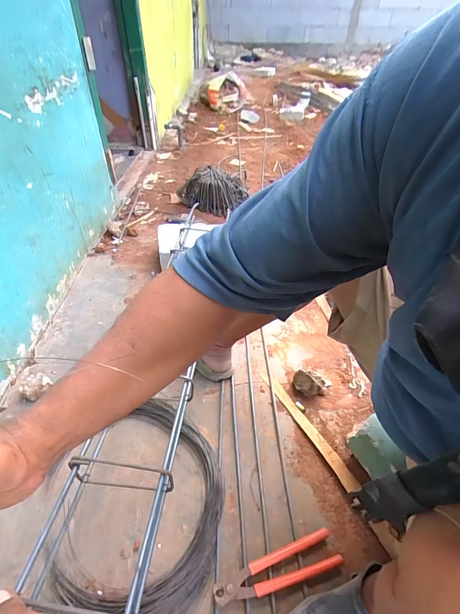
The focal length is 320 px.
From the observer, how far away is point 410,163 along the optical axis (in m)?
0.235

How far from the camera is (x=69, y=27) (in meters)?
1.131

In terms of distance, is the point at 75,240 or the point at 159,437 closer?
the point at 159,437

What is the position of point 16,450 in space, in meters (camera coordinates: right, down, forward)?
(-0.189, 0.128, 0.271)

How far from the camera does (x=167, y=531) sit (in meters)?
0.544

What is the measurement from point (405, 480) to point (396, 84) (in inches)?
11.44

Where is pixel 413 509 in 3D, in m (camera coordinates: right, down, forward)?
(0.152, 0.168, 0.257)

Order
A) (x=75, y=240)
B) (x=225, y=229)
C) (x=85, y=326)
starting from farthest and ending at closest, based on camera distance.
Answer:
(x=75, y=240) > (x=85, y=326) > (x=225, y=229)

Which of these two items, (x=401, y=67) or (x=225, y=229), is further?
(x=225, y=229)

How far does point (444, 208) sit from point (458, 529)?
0.705 ft

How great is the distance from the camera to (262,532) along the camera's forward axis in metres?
0.554

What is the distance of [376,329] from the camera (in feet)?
1.649

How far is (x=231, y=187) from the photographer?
1457 millimetres

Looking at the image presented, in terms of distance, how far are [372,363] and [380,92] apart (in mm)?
380

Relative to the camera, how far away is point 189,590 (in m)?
0.476

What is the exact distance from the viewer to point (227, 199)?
1450mm

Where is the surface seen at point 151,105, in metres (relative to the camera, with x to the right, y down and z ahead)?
(-0.489, -1.228, 2.137)

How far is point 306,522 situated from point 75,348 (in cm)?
69.2

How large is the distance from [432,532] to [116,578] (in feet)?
1.696

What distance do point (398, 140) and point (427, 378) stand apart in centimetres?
18.3

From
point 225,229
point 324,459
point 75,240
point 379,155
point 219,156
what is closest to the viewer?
point 379,155

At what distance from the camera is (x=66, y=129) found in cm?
106.6

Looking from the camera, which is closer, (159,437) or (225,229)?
(225,229)
